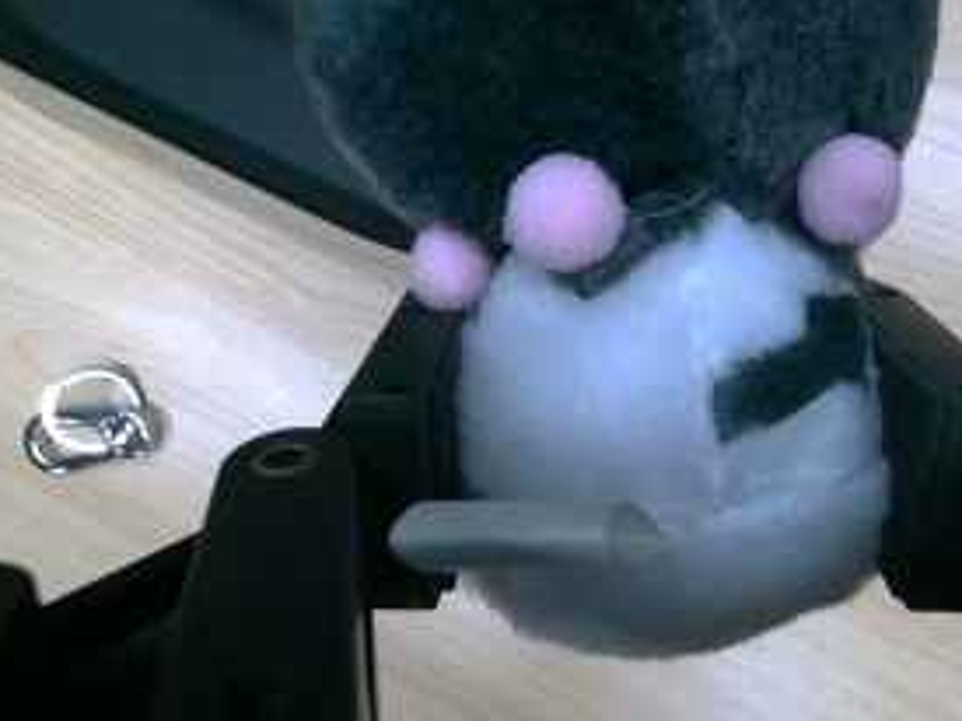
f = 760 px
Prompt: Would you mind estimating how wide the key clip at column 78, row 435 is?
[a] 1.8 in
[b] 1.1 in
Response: [a]

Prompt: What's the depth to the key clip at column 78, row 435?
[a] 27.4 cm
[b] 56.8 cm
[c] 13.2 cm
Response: [a]

